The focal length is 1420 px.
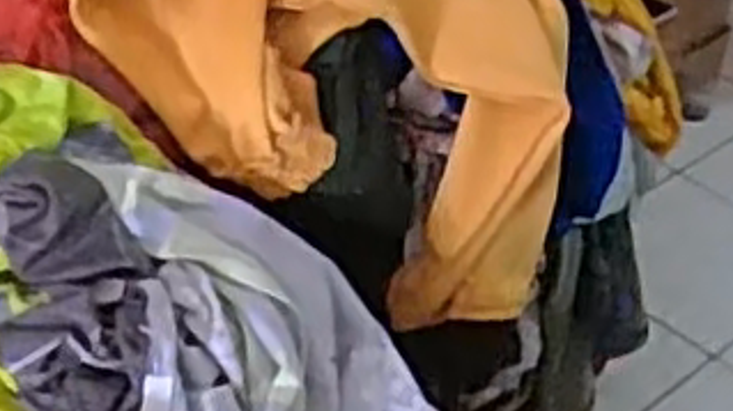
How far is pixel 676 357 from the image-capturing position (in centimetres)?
198.9

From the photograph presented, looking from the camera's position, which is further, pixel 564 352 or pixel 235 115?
pixel 564 352

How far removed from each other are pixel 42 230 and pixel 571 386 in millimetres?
744

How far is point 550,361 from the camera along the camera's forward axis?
1.547 meters

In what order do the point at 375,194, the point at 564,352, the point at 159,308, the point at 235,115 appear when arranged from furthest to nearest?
the point at 564,352
the point at 375,194
the point at 235,115
the point at 159,308

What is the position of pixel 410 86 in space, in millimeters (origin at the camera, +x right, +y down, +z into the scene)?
(36, -100, 1187)

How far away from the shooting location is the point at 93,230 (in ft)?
3.258

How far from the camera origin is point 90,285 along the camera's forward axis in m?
0.977

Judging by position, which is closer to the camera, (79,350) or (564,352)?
(79,350)

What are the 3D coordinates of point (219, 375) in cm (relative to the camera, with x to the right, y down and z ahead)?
(-9.8, 11.4, 95.0)

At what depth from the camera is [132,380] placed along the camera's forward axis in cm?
95.4

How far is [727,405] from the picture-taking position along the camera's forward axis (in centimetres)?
190.1

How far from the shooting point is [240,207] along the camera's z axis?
1.069 meters

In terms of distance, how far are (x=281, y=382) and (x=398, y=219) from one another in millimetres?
332

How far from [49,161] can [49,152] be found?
4.7cm

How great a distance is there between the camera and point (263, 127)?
3.598 ft

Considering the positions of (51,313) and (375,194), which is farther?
(375,194)

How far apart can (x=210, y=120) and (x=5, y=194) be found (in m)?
0.205

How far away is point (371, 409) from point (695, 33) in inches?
62.18

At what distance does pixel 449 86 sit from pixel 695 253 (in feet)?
3.797

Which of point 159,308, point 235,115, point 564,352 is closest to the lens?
point 159,308

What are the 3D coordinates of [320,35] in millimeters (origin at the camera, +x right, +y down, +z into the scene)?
(-37, -138, 1153)

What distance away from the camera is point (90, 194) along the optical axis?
993 millimetres
